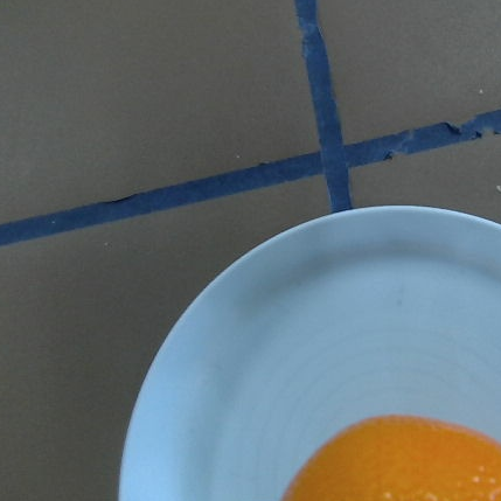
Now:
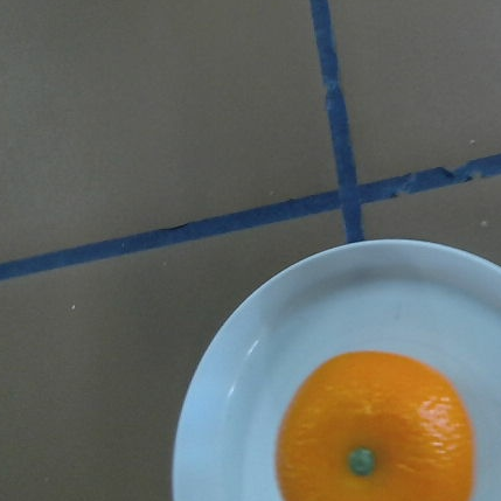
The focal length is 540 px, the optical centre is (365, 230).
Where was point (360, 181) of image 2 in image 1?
[346, 141]
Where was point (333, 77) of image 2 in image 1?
[311, 19]
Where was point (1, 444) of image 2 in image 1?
out of view
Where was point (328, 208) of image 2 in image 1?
[309, 173]
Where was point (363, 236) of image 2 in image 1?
[352, 205]
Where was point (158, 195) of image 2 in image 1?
[97, 162]
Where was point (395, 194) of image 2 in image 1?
[389, 155]
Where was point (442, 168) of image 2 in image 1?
[445, 124]
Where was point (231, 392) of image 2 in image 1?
[191, 401]
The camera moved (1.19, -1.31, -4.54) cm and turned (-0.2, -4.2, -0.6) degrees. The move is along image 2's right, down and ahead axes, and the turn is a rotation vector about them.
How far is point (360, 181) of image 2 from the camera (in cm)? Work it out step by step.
Match in image 1: (346, 141)
Lens distortion: small
Corrected for the turn = (346, 141) rotated by (0.2, 4.2, 0.6) degrees = (387, 139)
Shift in y = 139 - 181 = -42 px
Pixels from centre = 139 - 230 = -91 px
Depth = (focal length * move down - pixels from centre * move ahead) / shift = (540 * (-1.31) - (-91) * (-4.54)) / (-42) = (-707.4 - 413.14) / (-42) = -1120.54 / (-42) = 26.7 cm
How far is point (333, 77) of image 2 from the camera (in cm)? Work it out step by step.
Match in image 1: (311, 19)
Lens distortion: small
Corrected for the turn = (311, 19) rotated by (0.2, 4.2, 0.6) degrees = (353, 17)
Shift in y = 17 - 77 = -60 px
Pixels from centre = 17 - 230 = -213 px
Depth = (focal length * move down - pixels from centre * move ahead) / shift = (540 * (-1.31) - (-213) * (-4.54)) / (-60) = (-707.4 - 967.02) / (-60) = -1674.42 / (-60) = 27.9 cm
